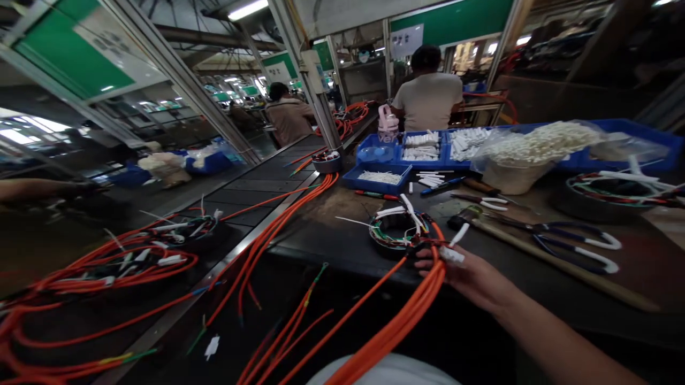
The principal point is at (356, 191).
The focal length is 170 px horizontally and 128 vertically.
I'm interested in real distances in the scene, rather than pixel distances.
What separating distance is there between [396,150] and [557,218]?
0.465 meters

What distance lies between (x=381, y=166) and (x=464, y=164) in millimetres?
263

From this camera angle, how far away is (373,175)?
60.9cm

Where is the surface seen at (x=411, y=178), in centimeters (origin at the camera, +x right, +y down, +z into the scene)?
(19.2, -6.0, 58.0)

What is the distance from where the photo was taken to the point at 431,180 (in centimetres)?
54.9

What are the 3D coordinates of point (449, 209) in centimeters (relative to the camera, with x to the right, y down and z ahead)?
(24.5, 6.2, 43.9)

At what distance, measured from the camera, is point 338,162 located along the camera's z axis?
0.690 meters

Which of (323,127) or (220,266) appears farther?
(323,127)

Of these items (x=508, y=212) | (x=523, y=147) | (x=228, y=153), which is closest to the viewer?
(x=523, y=147)

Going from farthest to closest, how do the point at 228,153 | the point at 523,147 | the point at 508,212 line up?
the point at 228,153 > the point at 508,212 > the point at 523,147

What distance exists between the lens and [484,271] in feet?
0.715

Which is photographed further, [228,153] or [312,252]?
[228,153]

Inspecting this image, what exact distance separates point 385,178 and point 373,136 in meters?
0.339

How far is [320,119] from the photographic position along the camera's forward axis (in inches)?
25.11

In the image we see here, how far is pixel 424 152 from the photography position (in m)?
0.649

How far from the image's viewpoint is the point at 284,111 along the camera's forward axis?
1475 millimetres

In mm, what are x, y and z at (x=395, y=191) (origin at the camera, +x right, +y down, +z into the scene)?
(119, 1, 495)

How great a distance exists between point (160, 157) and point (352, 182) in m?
1.056

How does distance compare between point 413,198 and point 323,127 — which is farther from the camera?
point 323,127

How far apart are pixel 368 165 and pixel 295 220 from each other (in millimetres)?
357

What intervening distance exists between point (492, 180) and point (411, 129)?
1.136 m

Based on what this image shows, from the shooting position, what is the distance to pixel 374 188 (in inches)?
20.38

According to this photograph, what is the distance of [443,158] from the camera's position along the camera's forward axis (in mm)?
559
